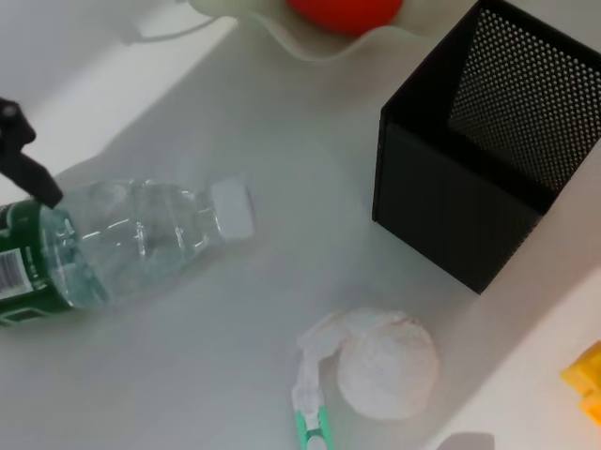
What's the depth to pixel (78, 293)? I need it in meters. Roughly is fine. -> About 0.28m.
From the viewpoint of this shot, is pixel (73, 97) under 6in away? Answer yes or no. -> No.
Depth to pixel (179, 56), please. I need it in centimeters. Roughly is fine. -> About 37cm.
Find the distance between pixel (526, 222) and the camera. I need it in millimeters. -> About 207mm.
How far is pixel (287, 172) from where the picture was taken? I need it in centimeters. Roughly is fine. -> About 33cm.
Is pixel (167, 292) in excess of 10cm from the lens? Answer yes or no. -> Yes.
